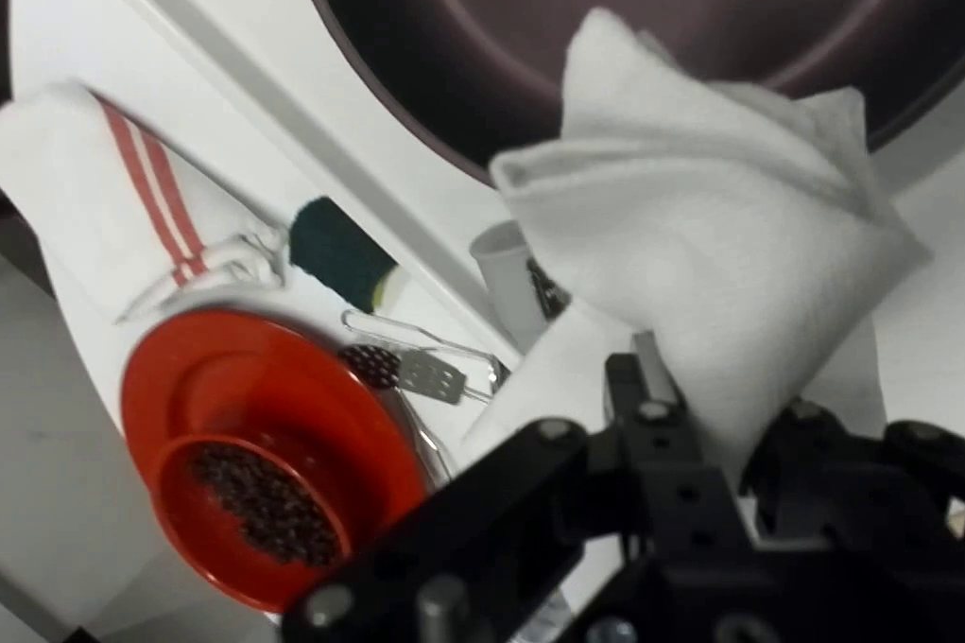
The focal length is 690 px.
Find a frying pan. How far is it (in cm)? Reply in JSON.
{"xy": [453, 31], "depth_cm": 35.5}
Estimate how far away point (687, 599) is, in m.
0.077
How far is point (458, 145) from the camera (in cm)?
33.3
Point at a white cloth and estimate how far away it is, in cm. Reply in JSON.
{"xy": [154, 237], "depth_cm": 43.0}
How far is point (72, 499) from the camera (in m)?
1.227
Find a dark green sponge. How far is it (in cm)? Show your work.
Location: (339, 253)
Edge pixels: (295, 219), (382, 281)
Span in the image = sqrt((382 - 295)^2 + (281 - 219)^2) = 107 px
True span ≈ 6.7 cm
Distance = focal length * true span / span in the image = 690 * 6.7 / 107 = 43.2 cm
